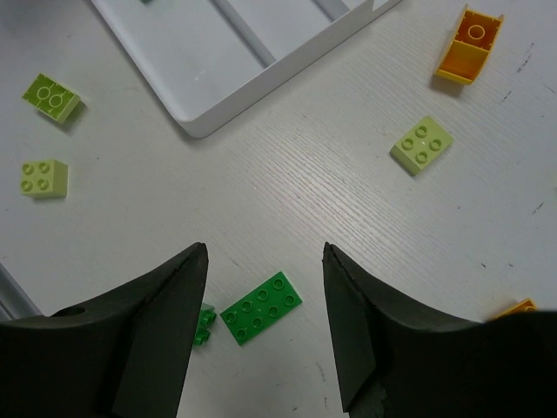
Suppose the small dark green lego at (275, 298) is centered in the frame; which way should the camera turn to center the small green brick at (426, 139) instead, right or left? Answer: Right
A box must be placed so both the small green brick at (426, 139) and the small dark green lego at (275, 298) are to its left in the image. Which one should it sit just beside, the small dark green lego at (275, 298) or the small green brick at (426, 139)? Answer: The small green brick
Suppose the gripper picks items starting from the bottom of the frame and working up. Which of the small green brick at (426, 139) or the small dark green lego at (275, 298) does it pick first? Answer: The small dark green lego
